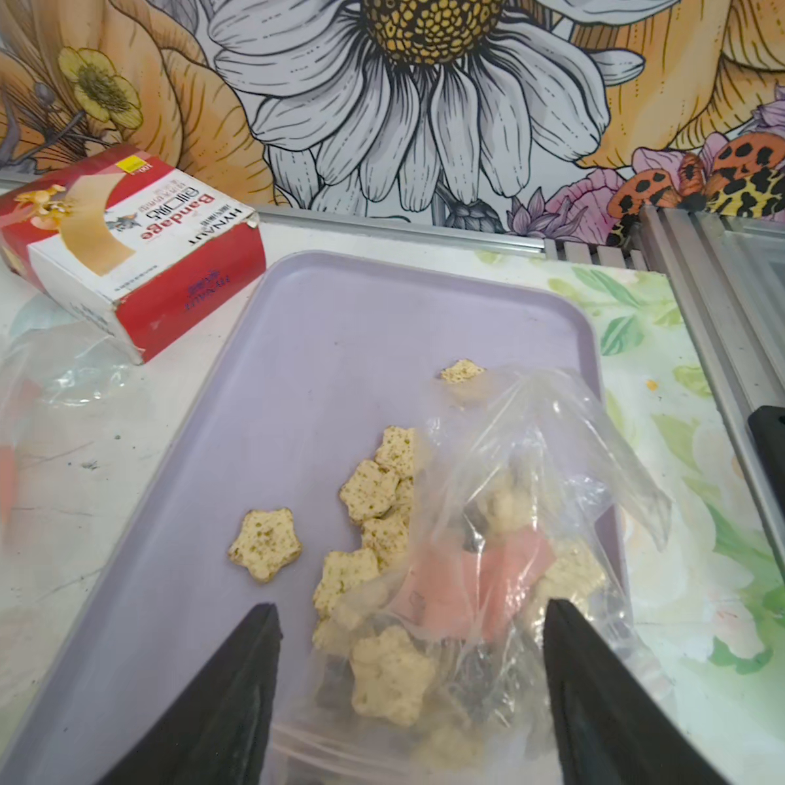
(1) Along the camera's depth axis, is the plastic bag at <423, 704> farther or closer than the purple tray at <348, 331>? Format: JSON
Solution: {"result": "closer"}
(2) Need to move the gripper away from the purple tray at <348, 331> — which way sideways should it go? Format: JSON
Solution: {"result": "right"}
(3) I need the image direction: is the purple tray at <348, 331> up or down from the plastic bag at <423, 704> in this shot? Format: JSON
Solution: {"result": "up"}
